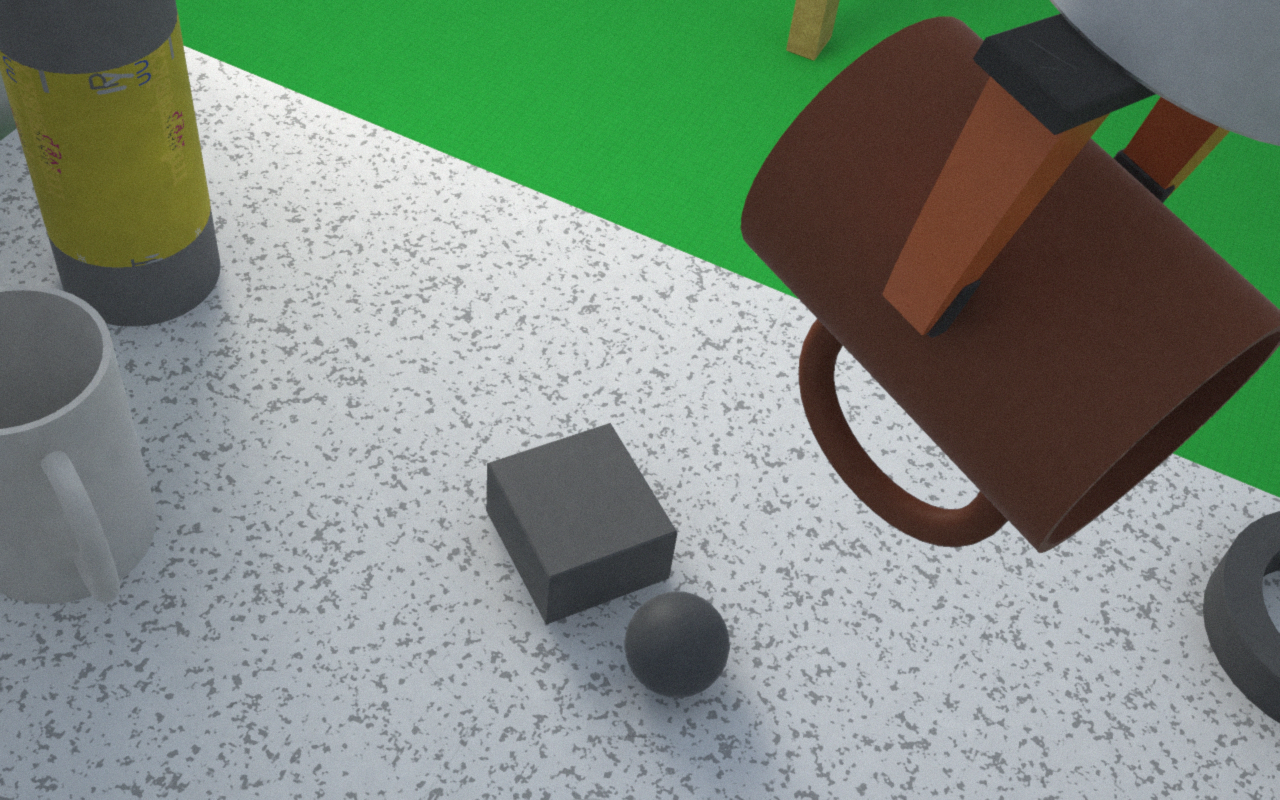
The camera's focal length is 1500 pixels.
The box at (579, 522) is at a depth of 627 mm.
Of point (102, 271) and the ball at (677, 644), the one with the larger depth is point (102, 271).
Between point (1069, 273) and the mug at (66, 454), the one that lies farther from the camera is the mug at (66, 454).
Measured from the camera, point (695, 517) is 679 mm away.
In this image, the depth of point (74, 93) is roughly 617 mm.
Measured in 3D, the distance from the mug at (66, 454) to the box at (579, 522) is 203 mm.
Looking through the camera, point (104, 529) is about 603 mm away.
